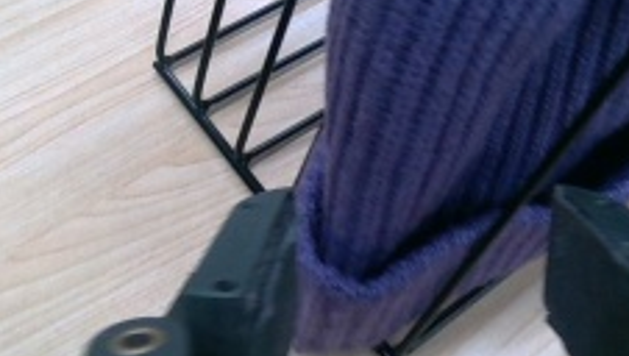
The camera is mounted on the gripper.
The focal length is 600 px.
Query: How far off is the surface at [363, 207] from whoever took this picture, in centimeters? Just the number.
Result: 13.4
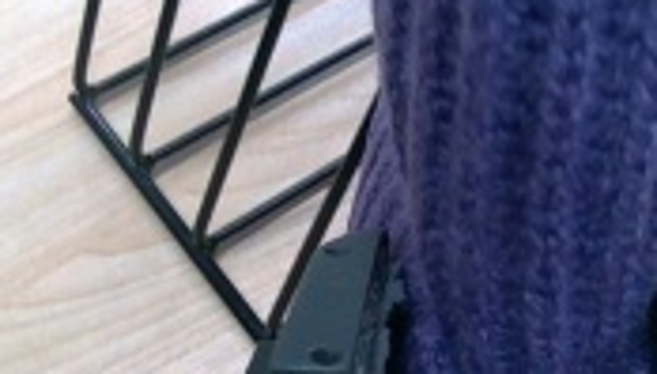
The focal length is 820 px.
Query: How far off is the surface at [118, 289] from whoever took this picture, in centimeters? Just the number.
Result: 21.1
